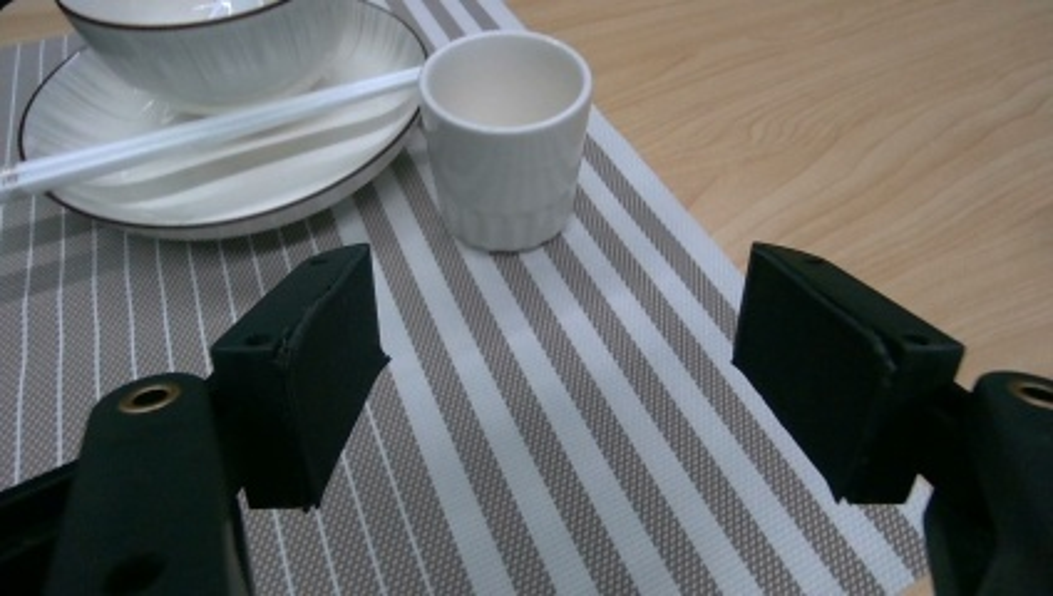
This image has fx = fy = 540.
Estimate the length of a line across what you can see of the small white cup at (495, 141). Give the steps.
Actual span ~ 5.7 cm
Endpoints: (428, 141), (582, 141)
Apparent span = 582 - 428 = 154 px
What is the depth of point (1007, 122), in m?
0.295
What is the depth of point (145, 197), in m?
0.242
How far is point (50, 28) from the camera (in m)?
0.333
